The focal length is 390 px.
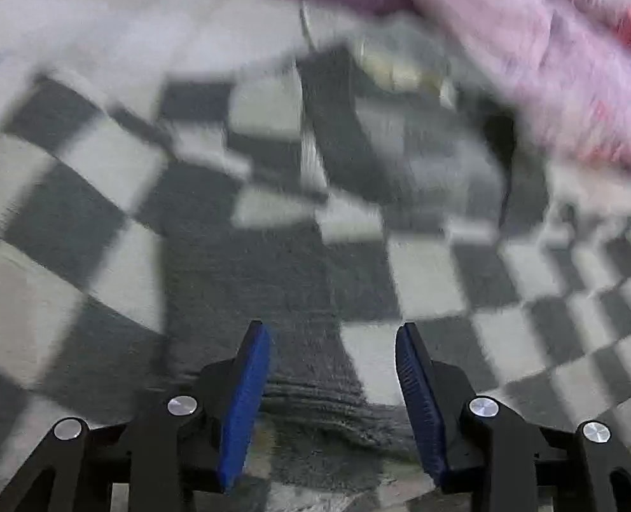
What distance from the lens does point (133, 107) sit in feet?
0.729

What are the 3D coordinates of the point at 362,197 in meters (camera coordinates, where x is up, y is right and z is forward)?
(0.036, 0.029, 0.240)

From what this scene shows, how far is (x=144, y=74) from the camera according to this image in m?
0.254

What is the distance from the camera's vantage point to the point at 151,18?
0.297 metres

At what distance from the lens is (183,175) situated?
20.9cm

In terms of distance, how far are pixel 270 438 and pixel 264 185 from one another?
0.448ft

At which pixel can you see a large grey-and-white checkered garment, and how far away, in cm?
(268,232), 20.9 cm

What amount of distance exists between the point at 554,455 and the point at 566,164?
488 millimetres

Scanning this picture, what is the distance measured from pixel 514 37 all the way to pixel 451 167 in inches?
10.68

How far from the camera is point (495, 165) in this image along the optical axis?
29.9 cm

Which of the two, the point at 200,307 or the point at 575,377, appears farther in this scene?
the point at 575,377

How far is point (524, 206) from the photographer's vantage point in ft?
0.952

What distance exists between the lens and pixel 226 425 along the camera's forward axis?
7.6cm

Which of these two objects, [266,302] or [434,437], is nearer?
[434,437]

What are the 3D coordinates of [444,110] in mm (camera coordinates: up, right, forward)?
(126, 111, 310)

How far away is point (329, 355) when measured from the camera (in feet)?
0.609

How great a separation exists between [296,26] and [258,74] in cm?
14.3

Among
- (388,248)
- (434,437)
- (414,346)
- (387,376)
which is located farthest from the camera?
(388,248)
